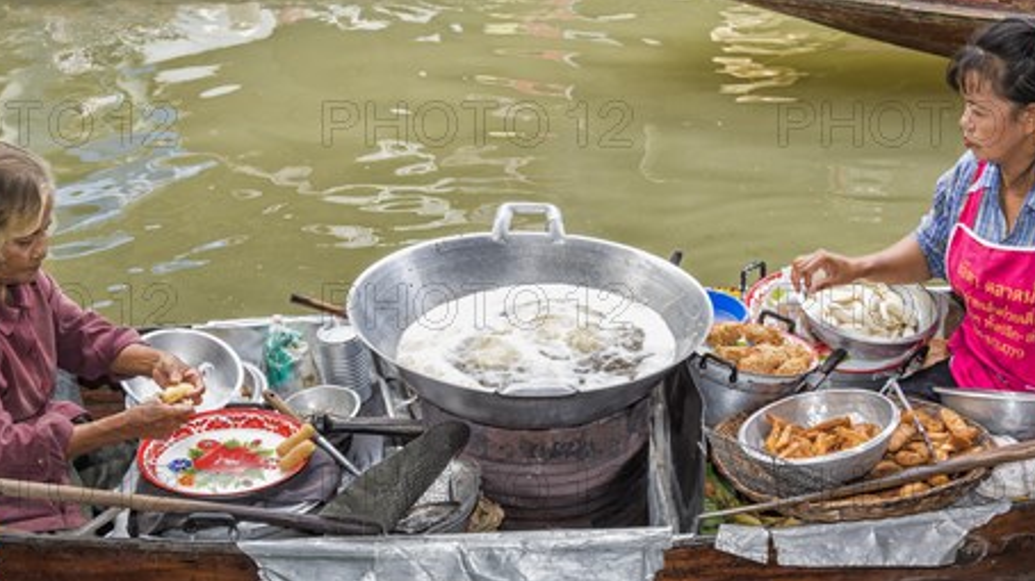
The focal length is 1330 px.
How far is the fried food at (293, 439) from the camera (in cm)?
389.3
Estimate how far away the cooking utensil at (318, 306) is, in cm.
471.7
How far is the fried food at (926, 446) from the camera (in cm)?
396.3
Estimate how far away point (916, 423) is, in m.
4.041
